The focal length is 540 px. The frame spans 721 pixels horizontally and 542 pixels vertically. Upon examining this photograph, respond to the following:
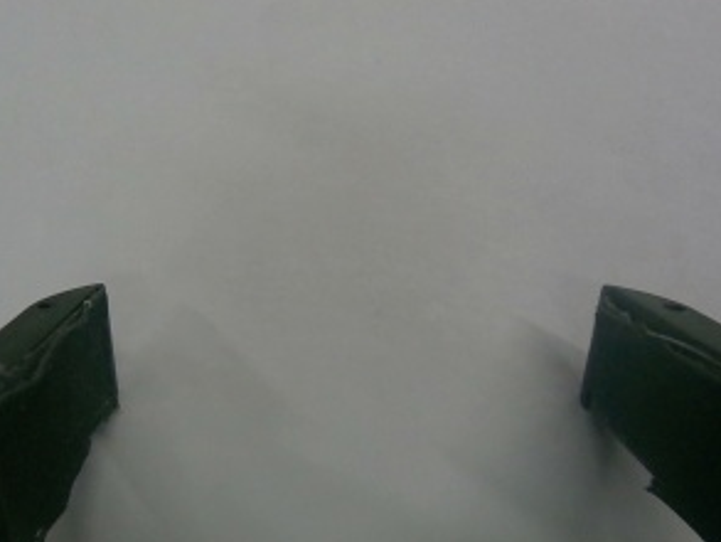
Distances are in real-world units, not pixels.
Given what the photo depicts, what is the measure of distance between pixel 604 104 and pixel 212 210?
10.2 cm

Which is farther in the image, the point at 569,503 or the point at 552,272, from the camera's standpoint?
the point at 552,272

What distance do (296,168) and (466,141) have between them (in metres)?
0.042

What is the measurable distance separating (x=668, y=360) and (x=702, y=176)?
0.266ft

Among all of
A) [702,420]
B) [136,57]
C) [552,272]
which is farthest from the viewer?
[136,57]

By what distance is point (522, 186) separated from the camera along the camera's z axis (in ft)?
0.428

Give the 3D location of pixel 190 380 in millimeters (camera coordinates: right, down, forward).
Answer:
(-34, 22, 103)

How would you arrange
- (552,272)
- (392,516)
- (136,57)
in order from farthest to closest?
(136,57)
(552,272)
(392,516)

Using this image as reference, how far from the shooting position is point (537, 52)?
15.1 cm

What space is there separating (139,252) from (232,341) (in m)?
0.030

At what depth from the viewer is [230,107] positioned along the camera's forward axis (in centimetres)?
13.5

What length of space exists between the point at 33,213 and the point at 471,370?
0.103 metres

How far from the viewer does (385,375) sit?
0.107m

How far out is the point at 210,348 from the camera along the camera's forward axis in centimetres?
10.6

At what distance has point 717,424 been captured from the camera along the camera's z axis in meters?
0.066

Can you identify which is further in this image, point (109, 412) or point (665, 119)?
point (665, 119)

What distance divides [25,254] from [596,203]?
13.0 cm

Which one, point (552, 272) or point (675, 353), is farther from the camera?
point (552, 272)

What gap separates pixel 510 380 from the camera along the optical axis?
0.109m

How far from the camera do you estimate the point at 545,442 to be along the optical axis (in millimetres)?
105

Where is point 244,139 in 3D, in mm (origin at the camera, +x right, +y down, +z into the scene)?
(-29, -33, 131)

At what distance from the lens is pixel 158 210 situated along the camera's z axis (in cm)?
12.0

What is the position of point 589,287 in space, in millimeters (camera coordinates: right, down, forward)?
(48, 3, 120)
